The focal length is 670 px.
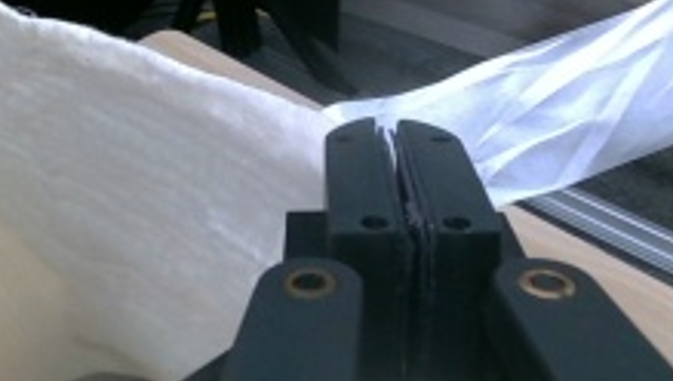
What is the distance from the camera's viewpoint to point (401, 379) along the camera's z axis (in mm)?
86

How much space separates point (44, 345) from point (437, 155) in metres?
0.408

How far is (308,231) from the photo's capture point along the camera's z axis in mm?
90

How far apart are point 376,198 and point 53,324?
1.366 ft

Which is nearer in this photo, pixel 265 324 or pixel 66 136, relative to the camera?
pixel 265 324

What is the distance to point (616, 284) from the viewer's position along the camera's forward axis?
1.415 feet

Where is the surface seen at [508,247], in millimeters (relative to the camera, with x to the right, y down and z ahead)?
(21, 7, 84)

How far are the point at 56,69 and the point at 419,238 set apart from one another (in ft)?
0.532

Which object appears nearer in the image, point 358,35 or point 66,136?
point 66,136

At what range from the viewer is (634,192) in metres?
1.389

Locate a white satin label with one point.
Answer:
(600, 96)

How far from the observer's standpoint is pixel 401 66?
6.159ft

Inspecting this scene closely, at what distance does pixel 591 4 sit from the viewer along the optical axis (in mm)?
1997

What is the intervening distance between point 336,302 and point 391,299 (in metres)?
0.015

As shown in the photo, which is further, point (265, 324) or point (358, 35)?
point (358, 35)

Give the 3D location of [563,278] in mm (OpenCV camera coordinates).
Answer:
(25, 9, 74)

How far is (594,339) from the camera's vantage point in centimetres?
6.4

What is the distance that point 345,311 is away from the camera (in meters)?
0.067
